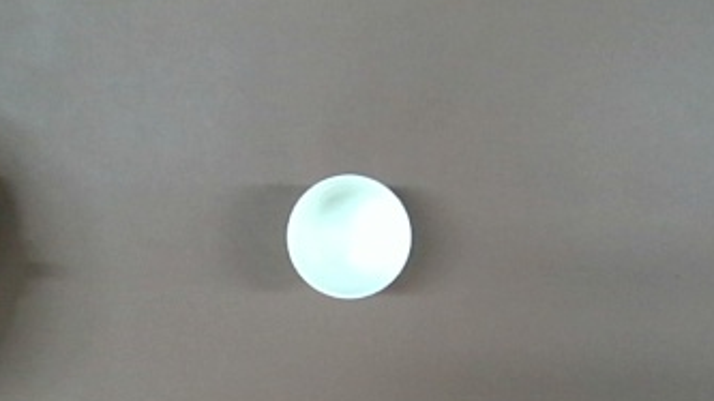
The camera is 60.0 cm above the tabletop.
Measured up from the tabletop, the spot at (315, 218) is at 7.3 cm.
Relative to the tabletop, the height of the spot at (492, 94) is 0.0 cm.
